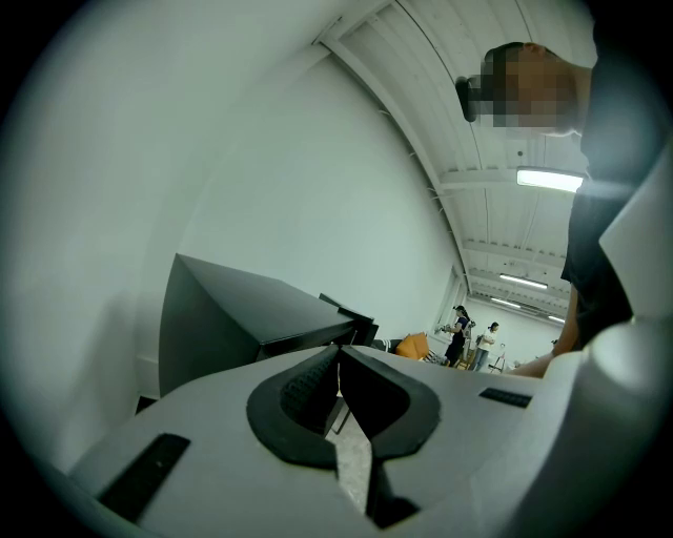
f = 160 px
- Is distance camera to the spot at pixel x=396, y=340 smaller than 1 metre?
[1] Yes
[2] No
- 2
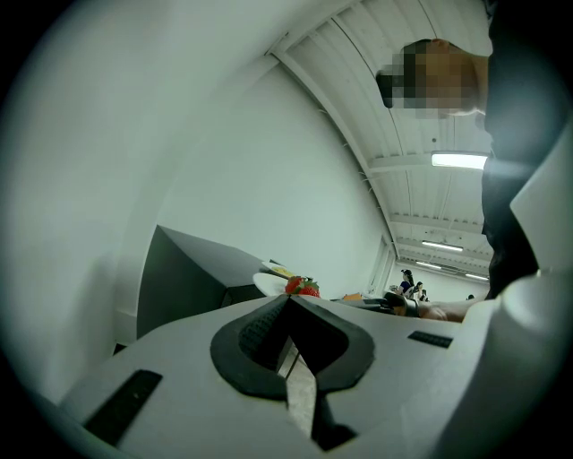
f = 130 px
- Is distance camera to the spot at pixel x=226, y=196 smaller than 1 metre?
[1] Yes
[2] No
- 1
